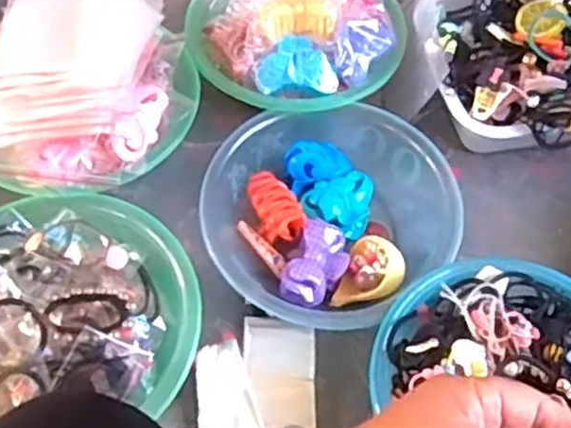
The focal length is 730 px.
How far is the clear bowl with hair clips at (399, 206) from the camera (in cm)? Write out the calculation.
Endpoints: (197, 212), (465, 212)
Real size ≈ 25.9 cm
Size in the image = 465 - 197 = 268 px
Depth = focal length × real size / size in the image = 730 × 25.9 / 268 = 70.5 cm
